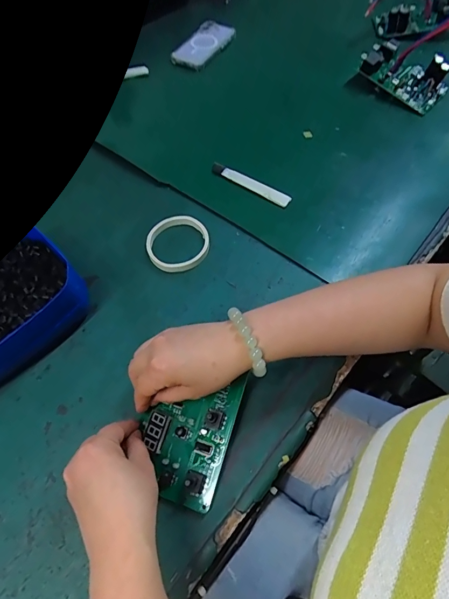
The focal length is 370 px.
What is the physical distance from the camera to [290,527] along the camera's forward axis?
0.43 m

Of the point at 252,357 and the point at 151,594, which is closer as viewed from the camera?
the point at 151,594

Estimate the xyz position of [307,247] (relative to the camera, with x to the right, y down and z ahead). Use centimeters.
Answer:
(11.6, -7.2, 52.0)

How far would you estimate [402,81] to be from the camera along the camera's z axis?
2.209ft

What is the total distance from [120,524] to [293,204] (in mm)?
450

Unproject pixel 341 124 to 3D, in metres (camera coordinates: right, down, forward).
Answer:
(0.199, -0.297, 0.634)

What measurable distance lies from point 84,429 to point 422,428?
0.33 m

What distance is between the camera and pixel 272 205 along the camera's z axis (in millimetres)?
562

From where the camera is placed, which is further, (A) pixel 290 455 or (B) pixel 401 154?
(B) pixel 401 154

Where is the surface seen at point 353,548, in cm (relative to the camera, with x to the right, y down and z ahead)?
(7.7, 14.9, 22.3)

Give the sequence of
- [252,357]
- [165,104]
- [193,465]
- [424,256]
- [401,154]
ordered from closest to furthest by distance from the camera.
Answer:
[252,357]
[193,465]
[424,256]
[401,154]
[165,104]

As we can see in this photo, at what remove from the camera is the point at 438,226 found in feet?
1.74

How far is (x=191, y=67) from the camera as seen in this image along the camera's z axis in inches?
29.51

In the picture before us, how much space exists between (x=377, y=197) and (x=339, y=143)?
0.12 metres

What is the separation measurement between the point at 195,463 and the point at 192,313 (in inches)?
7.20

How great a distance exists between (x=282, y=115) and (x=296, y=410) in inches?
19.29

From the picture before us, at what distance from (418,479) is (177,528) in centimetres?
23.7

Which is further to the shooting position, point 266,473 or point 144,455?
point 266,473

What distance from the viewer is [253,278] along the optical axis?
49.9cm

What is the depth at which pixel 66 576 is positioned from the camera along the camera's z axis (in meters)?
0.34

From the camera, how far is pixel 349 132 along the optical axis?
624 millimetres

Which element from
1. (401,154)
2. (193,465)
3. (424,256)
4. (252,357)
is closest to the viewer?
(252,357)

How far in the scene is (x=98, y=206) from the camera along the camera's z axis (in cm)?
59.2
